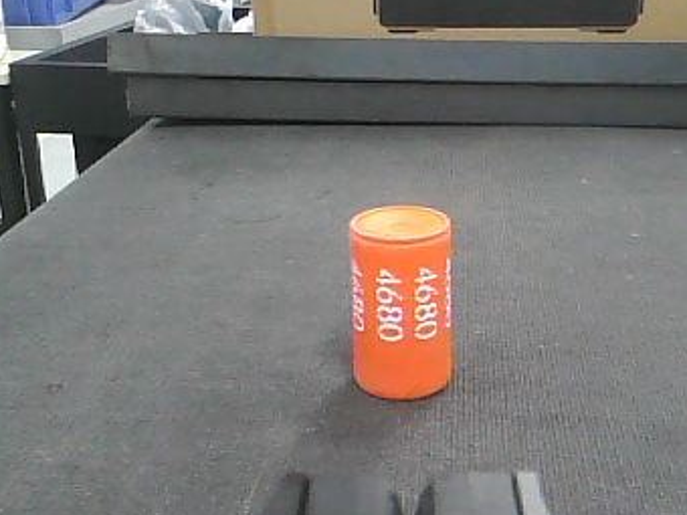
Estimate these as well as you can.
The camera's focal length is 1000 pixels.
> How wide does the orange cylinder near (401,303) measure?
around 0.045 m
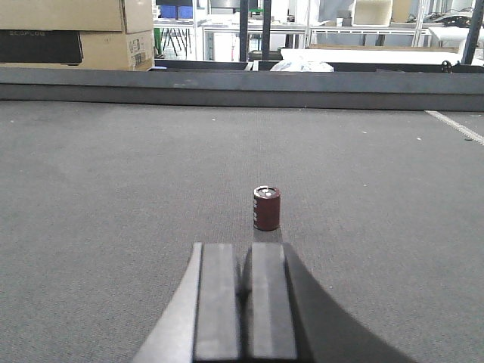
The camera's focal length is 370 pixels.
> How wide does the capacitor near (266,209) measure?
around 0.028 m
